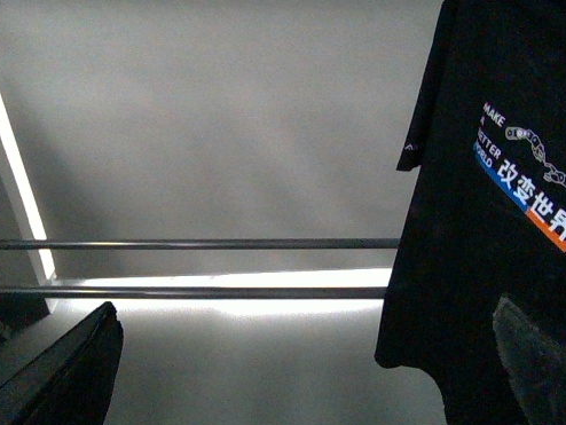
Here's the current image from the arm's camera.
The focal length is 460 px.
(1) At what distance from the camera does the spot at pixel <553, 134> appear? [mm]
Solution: 499 millimetres.
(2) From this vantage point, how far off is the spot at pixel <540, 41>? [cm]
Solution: 49.6 centimetres.
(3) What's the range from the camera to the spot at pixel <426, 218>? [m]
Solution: 0.759 metres.
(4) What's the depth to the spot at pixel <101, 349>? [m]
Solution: 0.086 metres.
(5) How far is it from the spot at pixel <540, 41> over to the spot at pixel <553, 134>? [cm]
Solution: 10.0 centimetres.
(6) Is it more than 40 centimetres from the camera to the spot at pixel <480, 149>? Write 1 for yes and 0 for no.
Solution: 1
